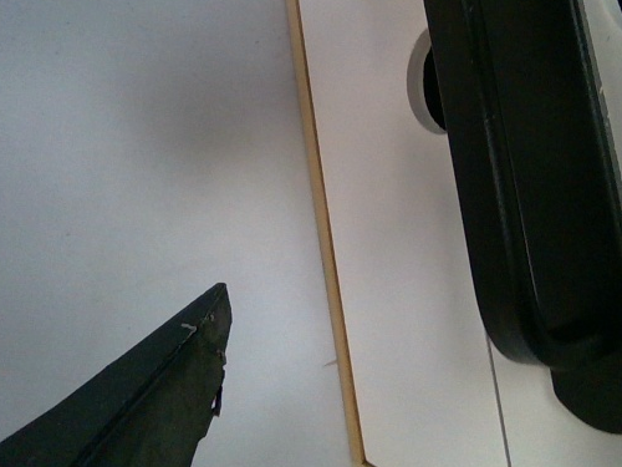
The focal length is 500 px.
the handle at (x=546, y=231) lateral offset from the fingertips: 3 cm right
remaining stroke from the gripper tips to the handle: 2 cm
